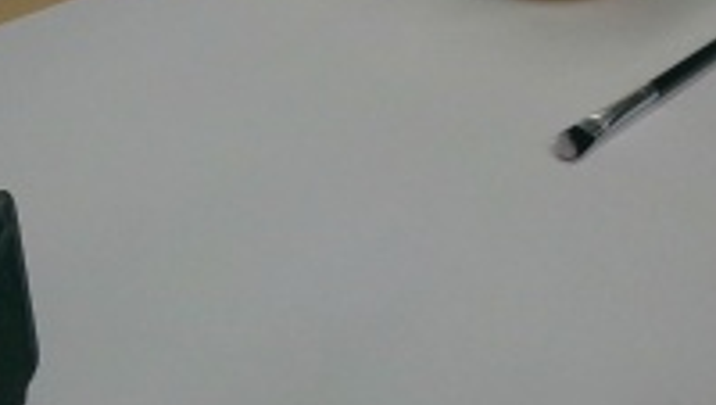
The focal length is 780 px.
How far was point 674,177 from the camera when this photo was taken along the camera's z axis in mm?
275

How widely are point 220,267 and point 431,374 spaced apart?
81 mm

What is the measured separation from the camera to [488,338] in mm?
219

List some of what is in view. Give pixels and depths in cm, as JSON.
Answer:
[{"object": "brush", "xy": [671, 77], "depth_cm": 32.2}]

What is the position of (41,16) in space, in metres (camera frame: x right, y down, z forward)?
(-0.176, -0.103, 0.433)

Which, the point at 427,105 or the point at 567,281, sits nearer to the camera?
the point at 567,281

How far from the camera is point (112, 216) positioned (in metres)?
0.277

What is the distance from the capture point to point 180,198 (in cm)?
28.3

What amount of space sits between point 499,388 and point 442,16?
23.6 cm

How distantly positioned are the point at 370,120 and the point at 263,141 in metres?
0.044

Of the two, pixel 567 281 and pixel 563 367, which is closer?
pixel 563 367

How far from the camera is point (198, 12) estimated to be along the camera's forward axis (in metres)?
0.419

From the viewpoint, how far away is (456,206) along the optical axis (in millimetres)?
269

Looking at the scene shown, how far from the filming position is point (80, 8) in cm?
43.8

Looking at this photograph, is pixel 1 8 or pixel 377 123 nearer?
pixel 377 123

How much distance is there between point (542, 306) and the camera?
0.748 feet

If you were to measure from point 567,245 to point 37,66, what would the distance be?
0.272 m

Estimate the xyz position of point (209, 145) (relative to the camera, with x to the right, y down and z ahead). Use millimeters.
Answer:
(-59, -22, 311)
